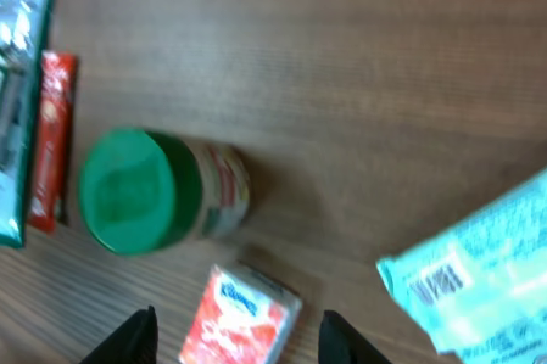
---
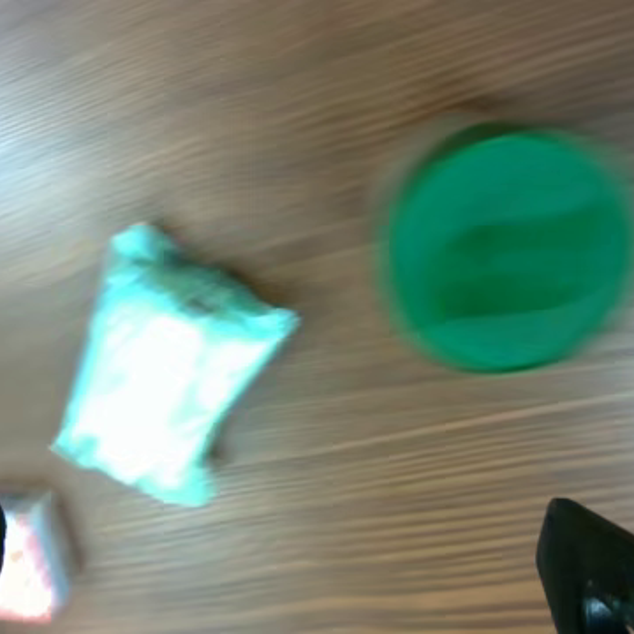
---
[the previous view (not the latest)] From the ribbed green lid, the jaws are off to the right as seen in the photo.
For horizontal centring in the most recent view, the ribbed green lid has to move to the left.
